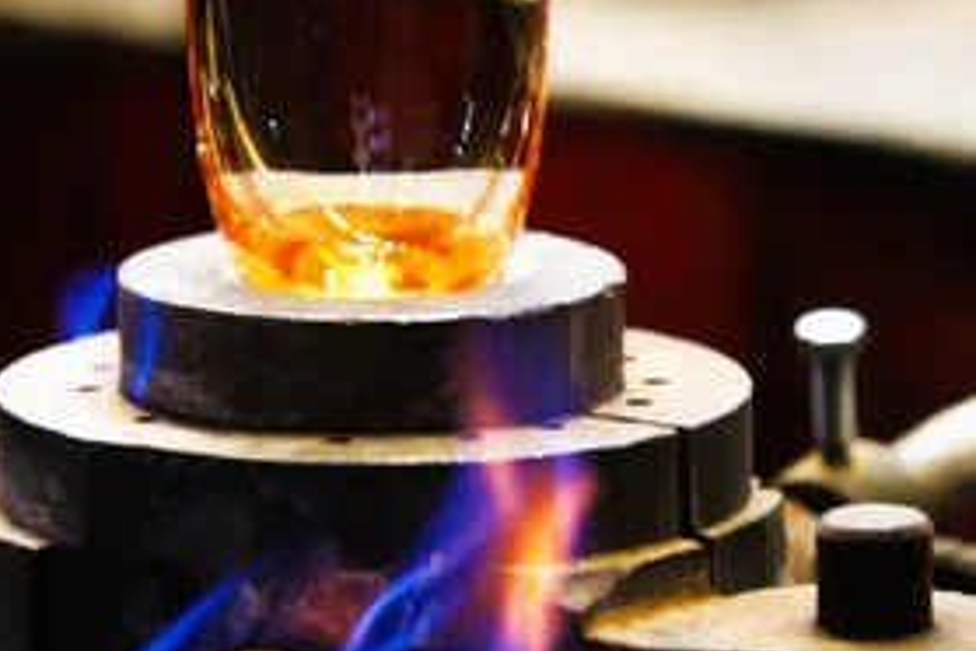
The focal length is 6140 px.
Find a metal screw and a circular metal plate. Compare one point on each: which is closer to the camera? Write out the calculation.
Metal screw: at (830, 376), depth ≈ 121.9 cm
Circular metal plate: at (344, 477), depth ≈ 104.7 cm
Comparison: 104.7 < 121.9
Closer to the camera: circular metal plate
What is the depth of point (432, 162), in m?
1.11
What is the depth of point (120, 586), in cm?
106.9
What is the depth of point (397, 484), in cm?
104.5
